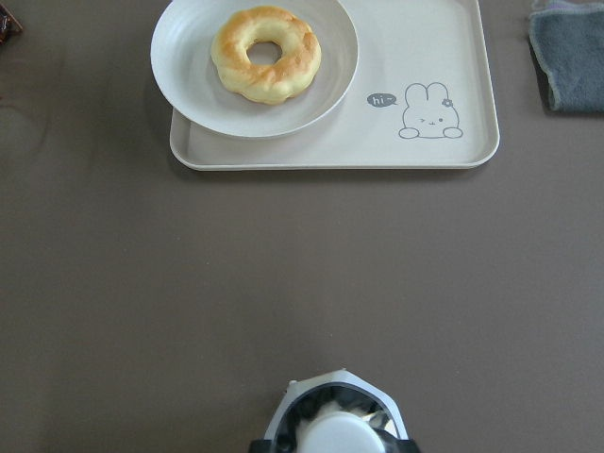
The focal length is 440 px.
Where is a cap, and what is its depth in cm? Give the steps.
Location: (338, 434)
Edge pixels: (303, 431), (376, 431)
Span in the image = 376 - 303 = 73 px
Actual span: about 3.2 cm
Distance = focal length * actual span / span in the image = 440 * 3.2 / 73 = 19.3 cm
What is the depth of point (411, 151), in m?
0.412
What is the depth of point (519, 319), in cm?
35.8
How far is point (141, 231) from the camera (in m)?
0.398
